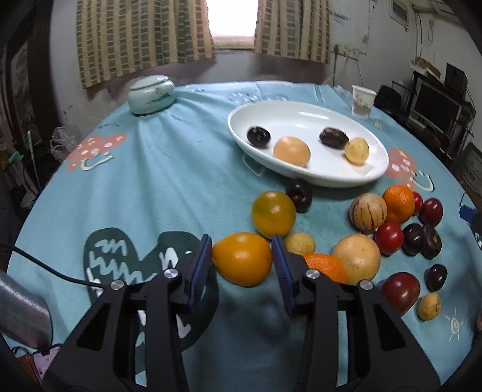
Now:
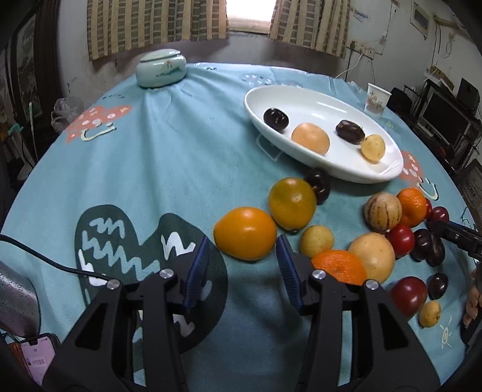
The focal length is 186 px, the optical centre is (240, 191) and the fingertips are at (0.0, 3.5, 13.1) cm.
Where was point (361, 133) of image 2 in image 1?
[344, 138]
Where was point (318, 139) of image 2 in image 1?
[298, 151]
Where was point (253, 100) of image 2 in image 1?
[237, 121]
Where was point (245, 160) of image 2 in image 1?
[231, 178]
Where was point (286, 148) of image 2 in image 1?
[268, 164]
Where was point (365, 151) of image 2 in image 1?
[349, 155]
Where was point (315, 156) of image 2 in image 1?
[294, 168]
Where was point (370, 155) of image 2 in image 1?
[355, 158]
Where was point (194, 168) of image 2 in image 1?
[185, 190]
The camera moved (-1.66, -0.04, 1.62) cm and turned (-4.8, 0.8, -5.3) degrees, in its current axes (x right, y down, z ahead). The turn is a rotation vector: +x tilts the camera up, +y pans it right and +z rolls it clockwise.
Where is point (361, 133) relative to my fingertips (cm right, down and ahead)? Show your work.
Match in image 1: (344, 138)
Lens distortion: too large to triangulate
Estimated depth ≈ 22.8 cm
Right of the camera ≈ 18.2 cm
Down from the camera ≈ -8.7 cm
From the fingertips = (right, down, depth) - fingertips = (18.2, -8.7, 22.8) - (0.0, 3.5, 13.1) = (18.2, -12.2, 9.7) cm
Between the fingers? no
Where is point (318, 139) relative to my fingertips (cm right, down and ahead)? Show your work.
Match in image 1: (298, 151)
Lens distortion: too large to triangulate
Estimated depth ≈ 18.5 cm
Right of the camera ≈ 8.5 cm
Down from the camera ≈ -5.6 cm
From the fingertips = (right, down, depth) - fingertips = (8.5, -5.6, 18.5) - (0.0, 3.5, 13.1) = (8.5, -9.1, 5.4) cm
Between the fingers? no
